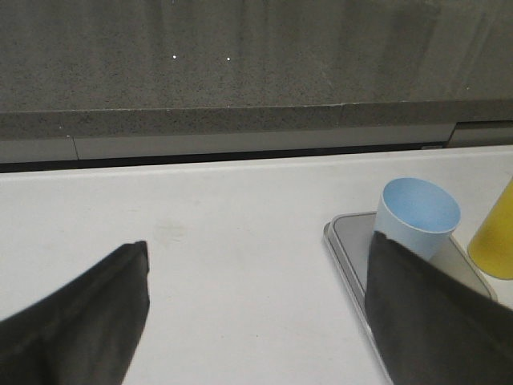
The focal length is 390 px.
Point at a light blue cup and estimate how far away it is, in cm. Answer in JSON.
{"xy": [418, 216], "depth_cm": 41.3}
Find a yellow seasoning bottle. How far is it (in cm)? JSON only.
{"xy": [490, 248], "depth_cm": 45.3}
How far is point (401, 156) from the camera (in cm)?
64.2
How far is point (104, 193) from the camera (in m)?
0.53
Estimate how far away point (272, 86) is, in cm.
58.6
